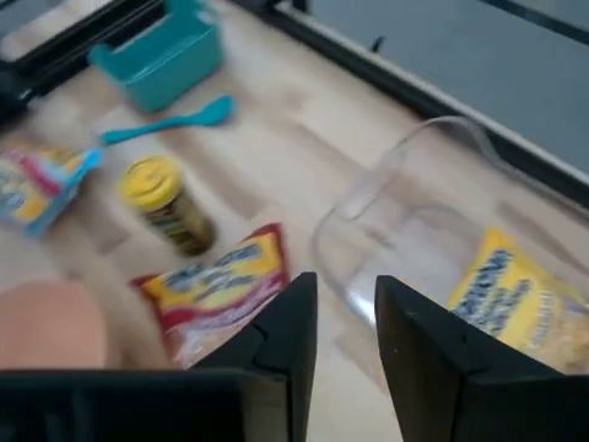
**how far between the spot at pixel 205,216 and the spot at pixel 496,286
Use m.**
0.262 m

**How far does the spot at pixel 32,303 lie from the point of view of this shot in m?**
0.353 m

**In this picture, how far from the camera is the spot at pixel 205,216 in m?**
0.390 m

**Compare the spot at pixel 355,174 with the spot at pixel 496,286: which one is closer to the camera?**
the spot at pixel 496,286

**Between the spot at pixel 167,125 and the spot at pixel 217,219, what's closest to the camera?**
the spot at pixel 217,219

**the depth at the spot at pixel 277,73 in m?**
0.519 m

